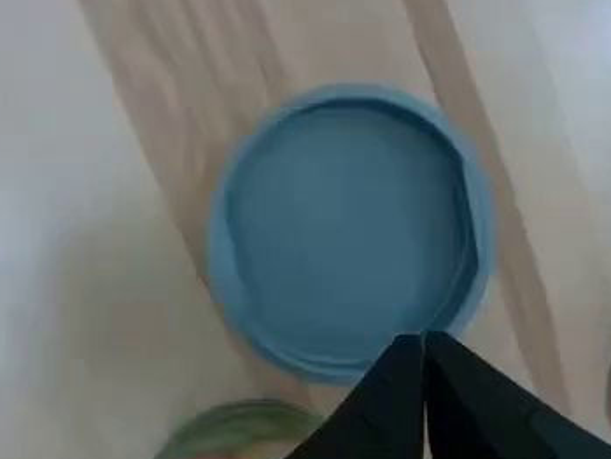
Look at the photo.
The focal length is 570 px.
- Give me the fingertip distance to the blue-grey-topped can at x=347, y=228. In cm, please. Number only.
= 7.3
